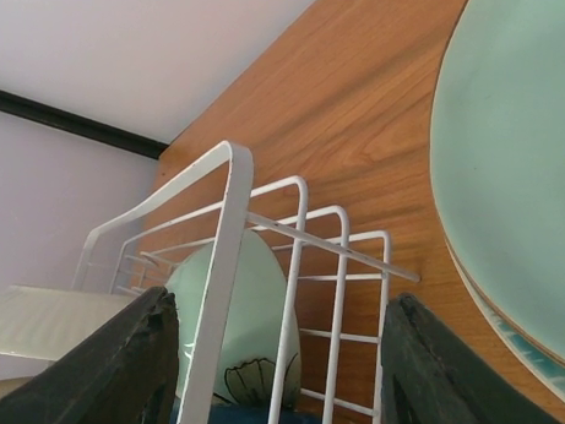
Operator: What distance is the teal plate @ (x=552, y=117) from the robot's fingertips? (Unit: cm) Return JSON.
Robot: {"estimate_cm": 14.4}
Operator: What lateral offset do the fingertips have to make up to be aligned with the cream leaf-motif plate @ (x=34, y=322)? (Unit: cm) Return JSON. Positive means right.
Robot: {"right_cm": -15.9}
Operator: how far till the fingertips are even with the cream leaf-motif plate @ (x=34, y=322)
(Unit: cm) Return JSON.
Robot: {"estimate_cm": 14.5}
